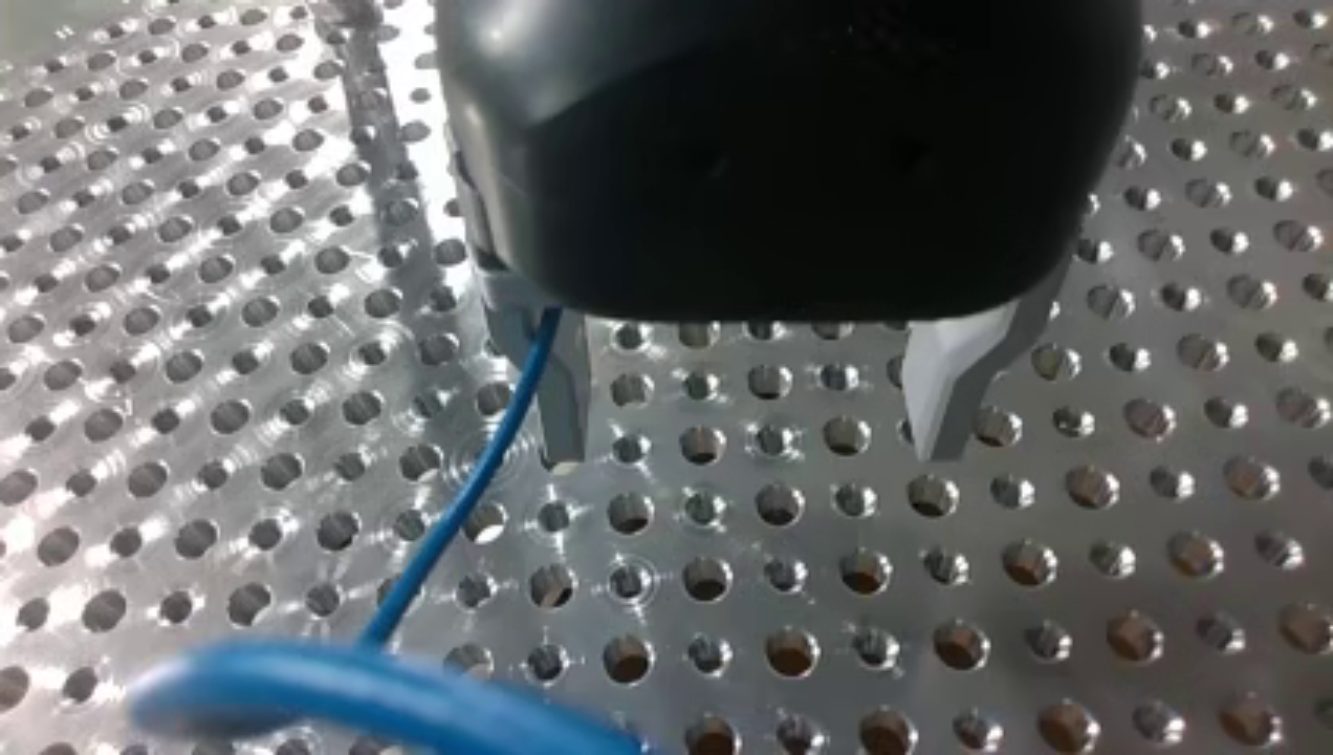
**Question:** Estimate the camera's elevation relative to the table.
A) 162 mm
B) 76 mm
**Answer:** A

